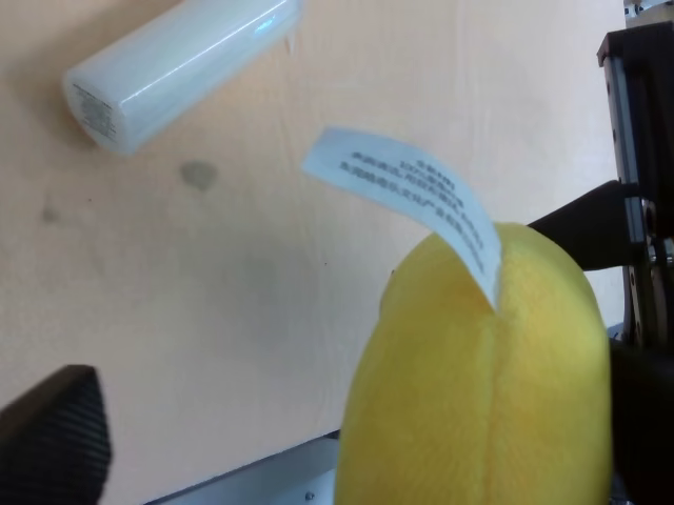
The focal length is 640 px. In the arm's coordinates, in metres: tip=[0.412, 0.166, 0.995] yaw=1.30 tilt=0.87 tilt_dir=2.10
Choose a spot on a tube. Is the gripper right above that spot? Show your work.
Tube: pixel (174, 68)
Going straight down, the gripper lands at: (14, 390)
Offset right in the image ≈ 0.053 m
Offset up in the image ≈ 0.157 m
Image right, in the arm's axes = (cos(yaw), sin(yaw)) = (cos(1.30), sin(1.30)) = (0.267, 0.964)
Image up, in the arm's axes = (-sin(yaw), cos(yaw)) = (-0.964, 0.267)
Move = offset right × image right + offset up × image up = 0.053 × (0.267, 0.964) + 0.157 × (-0.964, 0.267) = (-0.137, 0.093) m
New position = tip + move = (0.412, 0.166) + (-0.137, 0.093) = (0.275, 0.259) m
Length of the move = √((-0.137)² + 0.093²) = 0.166 m
Lined up (within 0.02 m)? 0.166 ≥ 0.02, so no
